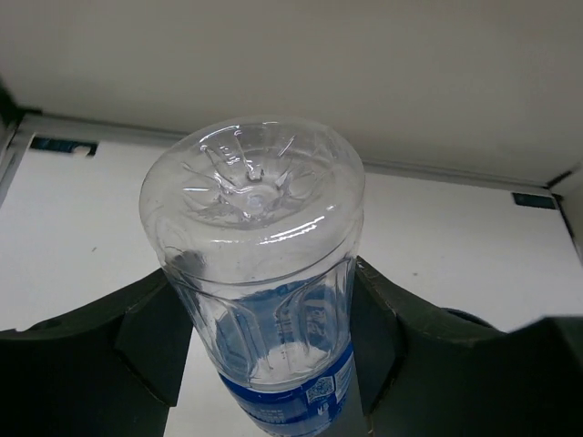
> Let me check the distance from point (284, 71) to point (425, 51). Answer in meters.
0.222 meters
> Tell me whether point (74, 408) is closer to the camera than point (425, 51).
yes
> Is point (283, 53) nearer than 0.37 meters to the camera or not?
no
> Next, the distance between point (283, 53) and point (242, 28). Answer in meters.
0.072 meters
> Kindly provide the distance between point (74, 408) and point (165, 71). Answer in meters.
0.614 meters
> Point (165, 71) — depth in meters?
0.587 meters
